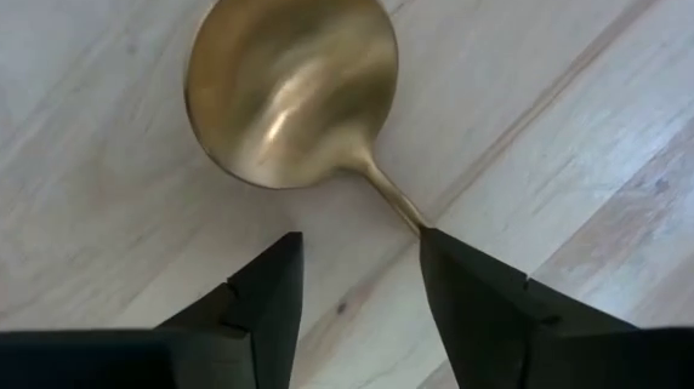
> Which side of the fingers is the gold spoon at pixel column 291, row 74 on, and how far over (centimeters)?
Left by 1.8 centimeters.
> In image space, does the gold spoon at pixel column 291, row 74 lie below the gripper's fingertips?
No.
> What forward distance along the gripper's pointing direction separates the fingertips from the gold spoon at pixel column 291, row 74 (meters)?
0.007 meters.
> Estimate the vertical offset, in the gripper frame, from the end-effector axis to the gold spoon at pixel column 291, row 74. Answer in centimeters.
Up by 4.5 centimeters.
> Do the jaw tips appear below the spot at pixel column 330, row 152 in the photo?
Yes.
